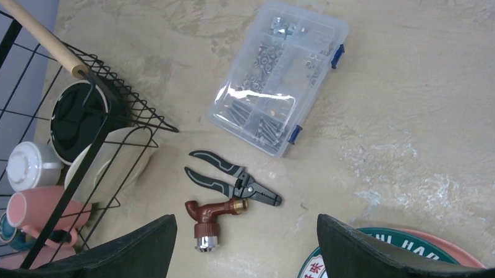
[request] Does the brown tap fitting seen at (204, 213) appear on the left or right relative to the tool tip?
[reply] left
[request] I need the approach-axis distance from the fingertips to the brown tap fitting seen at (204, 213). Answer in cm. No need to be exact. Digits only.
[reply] 16
